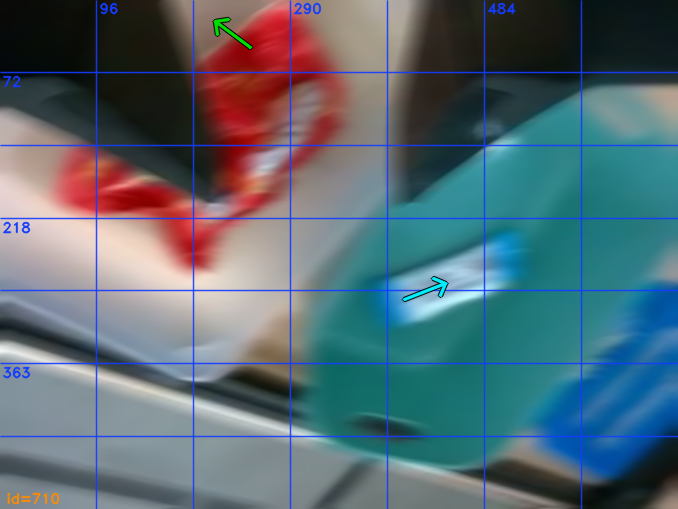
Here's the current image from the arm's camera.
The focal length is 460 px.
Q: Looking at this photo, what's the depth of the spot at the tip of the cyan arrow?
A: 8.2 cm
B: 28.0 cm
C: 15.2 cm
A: B: 28.0 cm
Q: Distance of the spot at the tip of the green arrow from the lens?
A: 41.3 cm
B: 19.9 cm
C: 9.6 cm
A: B: 19.9 cm
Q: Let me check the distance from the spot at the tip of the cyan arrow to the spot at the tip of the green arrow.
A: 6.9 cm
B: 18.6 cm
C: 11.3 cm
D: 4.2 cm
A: B: 18.6 cm
